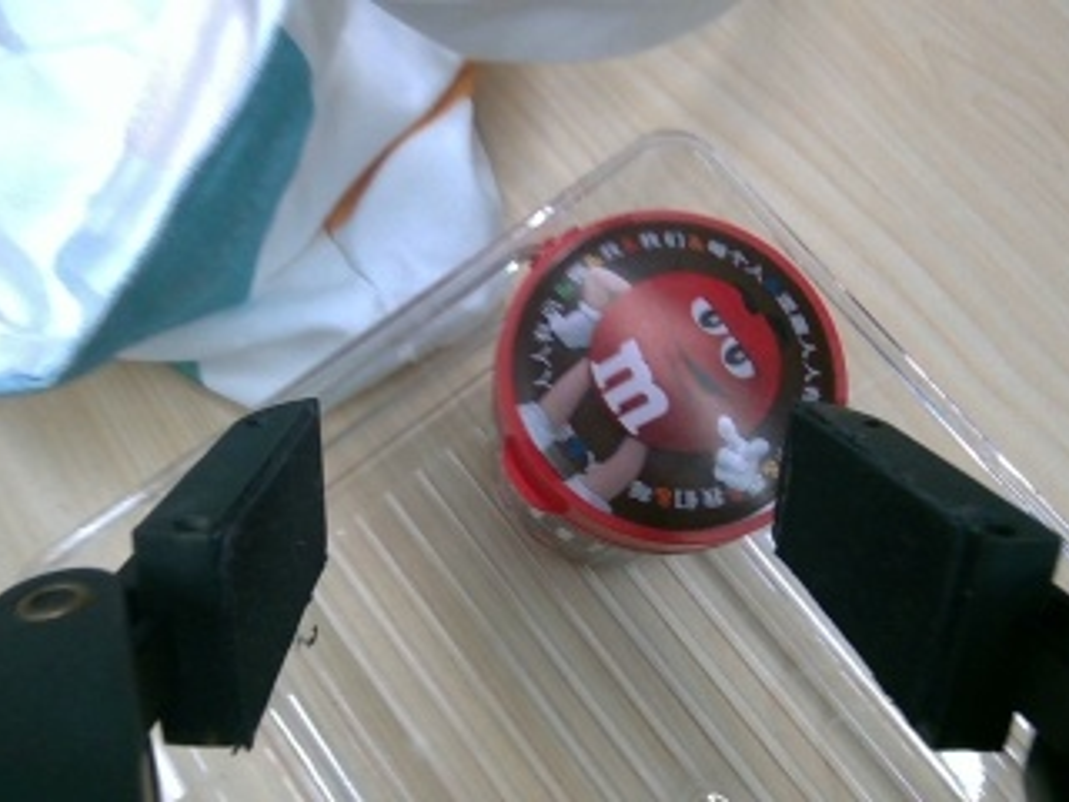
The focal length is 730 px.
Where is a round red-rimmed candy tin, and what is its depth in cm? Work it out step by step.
Location: (666, 345)
Edges: (496, 380), (843, 380)
Size in the image = 843 − 496 = 347 px
Actual size ≈ 5.7 cm
Depth = focal length × actual size ÷ size in the image = 730 × 5.7 ÷ 347 = 12.0 cm
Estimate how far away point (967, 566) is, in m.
0.07
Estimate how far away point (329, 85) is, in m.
0.19
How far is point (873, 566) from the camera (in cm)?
8.1
